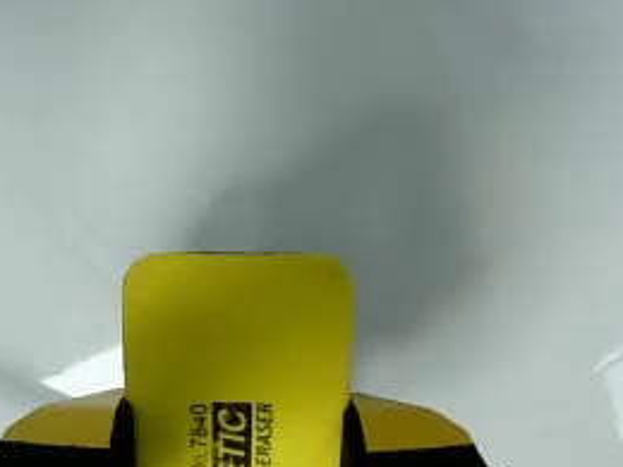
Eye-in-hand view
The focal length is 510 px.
Measured from the camera, the surface at x=593, y=161 is 18cm away.
Along the camera's viewing axis, the surface at x=207, y=362 is 10cm out.
A straight line from the surface at x=111, y=41 to the yellow eraser at x=238, y=341 would be 11cm long.
Judging by eye, the yellow eraser at x=238, y=341 is 10cm from the camera.
Of the surface at x=111, y=41 and the surface at x=593, y=353, the more remote from the camera is the surface at x=593, y=353.
The camera's distance to the surface at x=427, y=140 comes out to 17cm.
